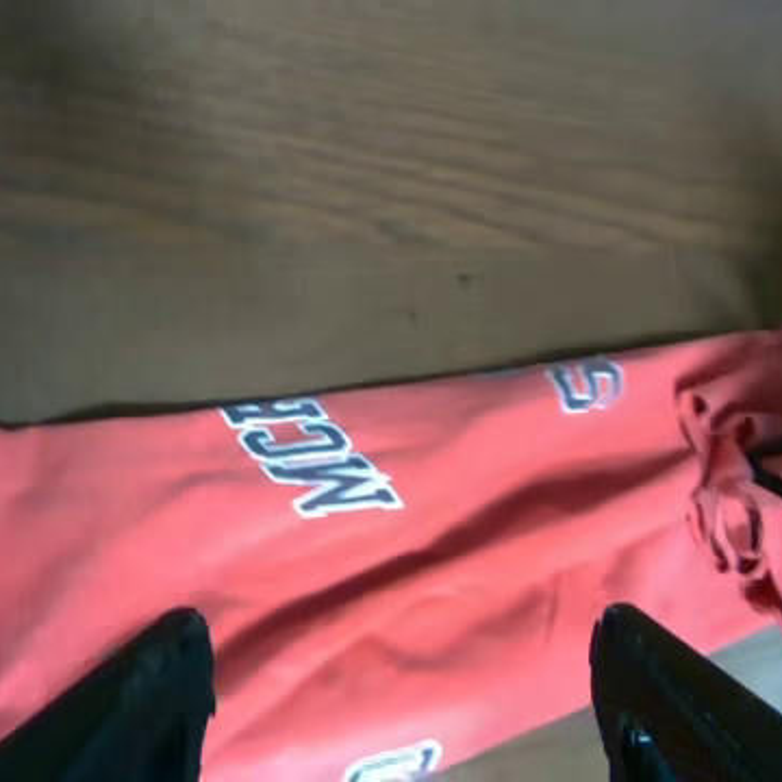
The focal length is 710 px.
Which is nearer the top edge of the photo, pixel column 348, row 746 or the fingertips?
The fingertips.
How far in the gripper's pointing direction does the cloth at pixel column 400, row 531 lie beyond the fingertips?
Around 194 millimetres.
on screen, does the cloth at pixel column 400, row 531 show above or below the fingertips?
Above.
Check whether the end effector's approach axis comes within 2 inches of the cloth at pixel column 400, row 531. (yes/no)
No.
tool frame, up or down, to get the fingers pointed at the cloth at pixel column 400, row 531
Down.
